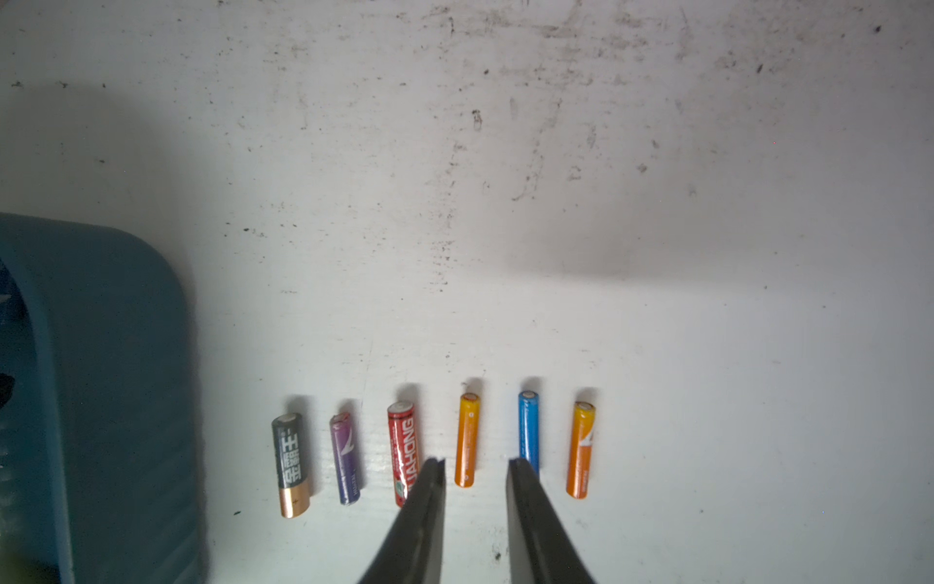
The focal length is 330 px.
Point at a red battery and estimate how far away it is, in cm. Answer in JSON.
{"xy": [404, 443], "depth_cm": 15.9}
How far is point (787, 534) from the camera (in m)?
0.162
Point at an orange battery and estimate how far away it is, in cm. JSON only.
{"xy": [585, 412], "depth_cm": 15.6}
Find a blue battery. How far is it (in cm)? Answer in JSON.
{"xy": [527, 398], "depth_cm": 15.8}
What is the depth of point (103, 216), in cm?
17.3
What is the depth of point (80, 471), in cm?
11.9
